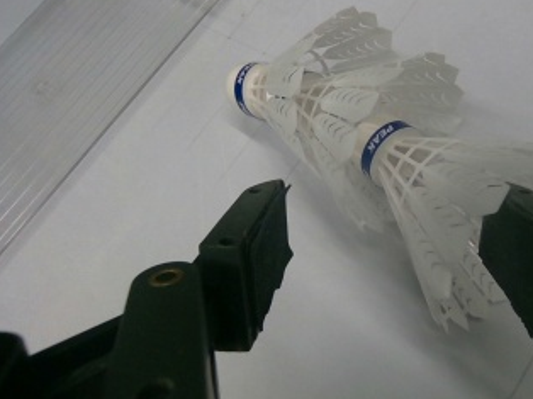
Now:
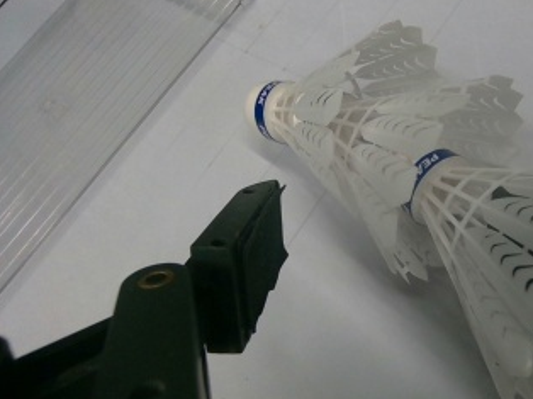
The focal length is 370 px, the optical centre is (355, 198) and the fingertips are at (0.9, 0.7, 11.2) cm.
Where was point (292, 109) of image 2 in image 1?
[266, 86]
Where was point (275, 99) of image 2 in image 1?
[253, 78]
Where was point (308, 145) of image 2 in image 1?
[278, 117]
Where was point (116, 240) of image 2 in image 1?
[107, 209]
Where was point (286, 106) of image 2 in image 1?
[261, 84]
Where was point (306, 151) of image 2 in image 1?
[277, 123]
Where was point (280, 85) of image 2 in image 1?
[256, 66]
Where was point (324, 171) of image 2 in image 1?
[291, 138]
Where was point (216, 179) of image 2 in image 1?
[200, 152]
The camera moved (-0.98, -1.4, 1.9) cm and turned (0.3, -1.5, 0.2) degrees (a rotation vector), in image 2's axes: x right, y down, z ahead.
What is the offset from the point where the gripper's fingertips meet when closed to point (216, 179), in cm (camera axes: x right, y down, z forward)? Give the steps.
Same point in image 1: (200, 152)
Lens distortion: small
Corrected for the turn = (200, 152) rotated by (-0.3, 1.5, -0.2) degrees = (211, 155)
Parallax in y = 155 - 179 = -24 px
Pixels from centre = 155 - 198 = -43 px
Depth = (focal length × move down - pixels from centre × move ahead) / parallax = (370 × (-1.4) - (-43) × 1.9) / (-24) = (-518 - (-81.7)) / (-24) = -436.3 / (-24) = 18.2 cm
Right of the camera = (x - centre x) × depth / focal length = (216 - 355) × 18.2 / 370 = -6.8 cm
Down from the camera = (y - centre y) × depth / focal length = (179 - 198) × 18.2 / 370 = -0.9 cm
Offset = (right, down, depth) - fingertips = (-6.8, -0.9, 18.2) - (0.9, 0.7, 11.2) = (-7.7, -1.6, 7.0) cm
Would closing now pinch that exact spot? no
